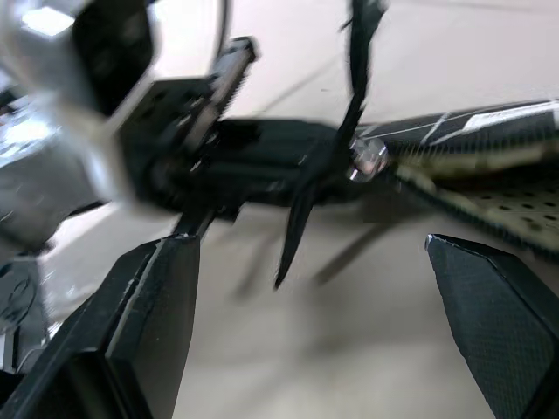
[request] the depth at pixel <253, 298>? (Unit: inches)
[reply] roughly 6.8 in
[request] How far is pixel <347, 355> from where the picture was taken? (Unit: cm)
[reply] roughly 13.8 cm
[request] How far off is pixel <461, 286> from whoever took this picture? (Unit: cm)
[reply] roughly 8.4 cm
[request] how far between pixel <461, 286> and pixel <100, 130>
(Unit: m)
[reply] roughly 0.127 m
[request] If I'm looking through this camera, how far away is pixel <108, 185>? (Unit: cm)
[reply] roughly 13.5 cm
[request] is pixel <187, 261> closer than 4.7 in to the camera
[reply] yes
